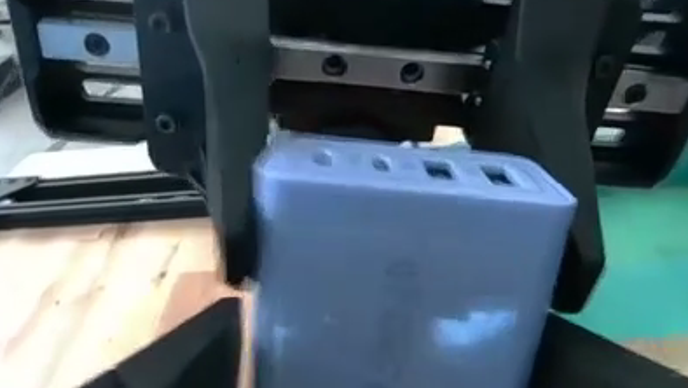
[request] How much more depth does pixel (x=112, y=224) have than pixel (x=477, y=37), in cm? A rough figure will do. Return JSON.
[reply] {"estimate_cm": 41}
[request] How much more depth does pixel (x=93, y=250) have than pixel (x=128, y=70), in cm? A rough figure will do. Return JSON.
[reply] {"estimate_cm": 36}
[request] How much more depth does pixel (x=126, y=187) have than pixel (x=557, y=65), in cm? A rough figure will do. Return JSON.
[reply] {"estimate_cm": 48}
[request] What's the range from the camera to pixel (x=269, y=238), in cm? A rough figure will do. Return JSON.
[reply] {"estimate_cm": 8}
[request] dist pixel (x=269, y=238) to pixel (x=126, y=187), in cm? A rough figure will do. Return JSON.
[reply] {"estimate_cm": 56}
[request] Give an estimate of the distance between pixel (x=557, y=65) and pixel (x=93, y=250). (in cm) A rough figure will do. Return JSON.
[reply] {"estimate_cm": 49}
